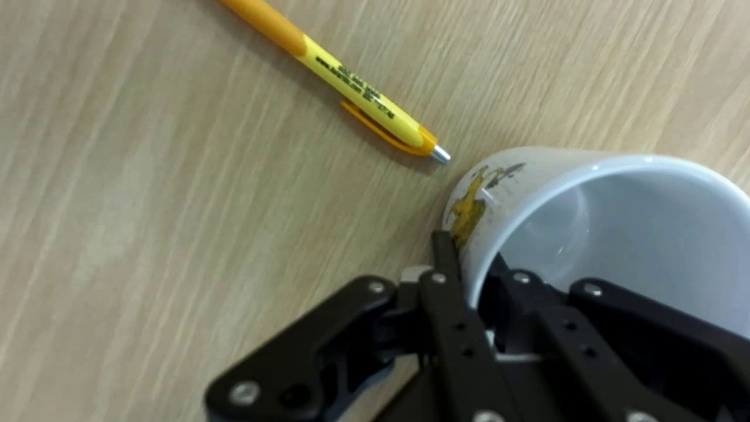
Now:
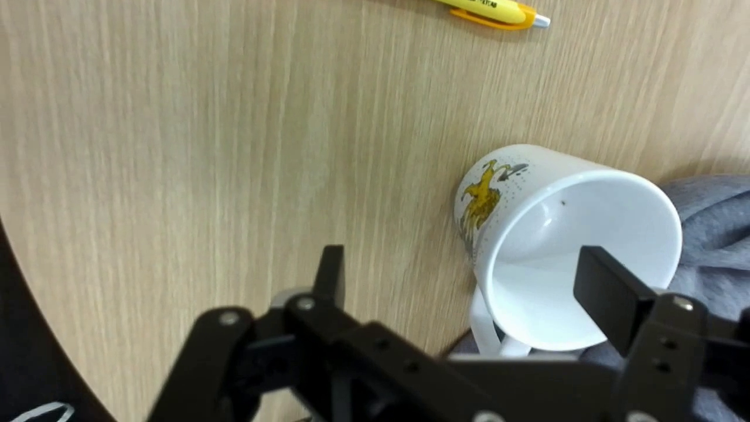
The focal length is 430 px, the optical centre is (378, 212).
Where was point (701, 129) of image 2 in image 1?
hidden
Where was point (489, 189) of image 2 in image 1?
moved
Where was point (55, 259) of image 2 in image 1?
out of view
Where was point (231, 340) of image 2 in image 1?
on the gripper
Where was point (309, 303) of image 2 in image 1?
on the gripper
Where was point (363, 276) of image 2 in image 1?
[143, 389]
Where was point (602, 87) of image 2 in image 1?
hidden
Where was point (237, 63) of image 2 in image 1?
[47, 61]
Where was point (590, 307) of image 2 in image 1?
on the gripper
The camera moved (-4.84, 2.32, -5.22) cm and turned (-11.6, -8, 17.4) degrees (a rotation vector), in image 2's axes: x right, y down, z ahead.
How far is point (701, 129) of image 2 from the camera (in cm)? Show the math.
In image 1: hidden, so can't triangulate
Depth by eye ≈ 27.6 cm
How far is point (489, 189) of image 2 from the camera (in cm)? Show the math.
In image 1: it moved, so can't triangulate
Depth by eye ≈ 21.8 cm
